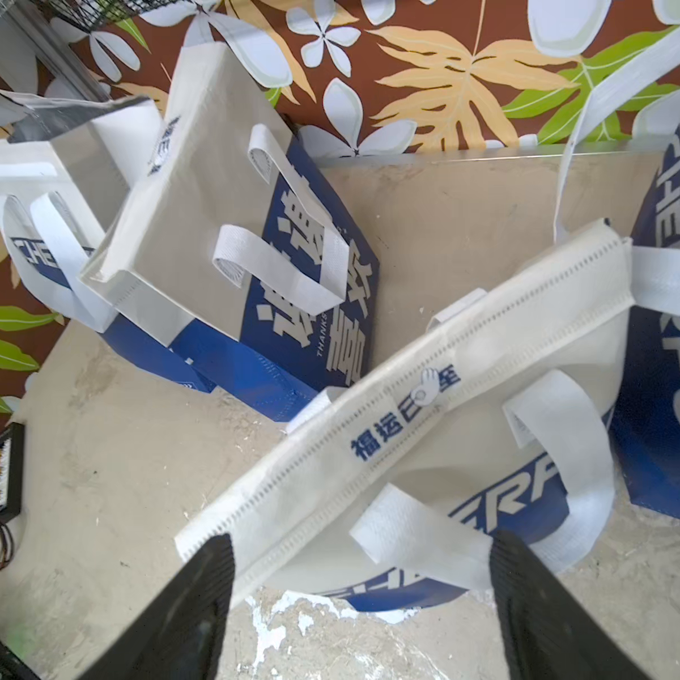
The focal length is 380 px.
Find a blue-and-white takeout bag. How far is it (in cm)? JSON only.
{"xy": [234, 260], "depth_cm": 24.6}
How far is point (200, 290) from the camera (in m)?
0.235
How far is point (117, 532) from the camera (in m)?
0.457
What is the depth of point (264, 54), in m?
0.548
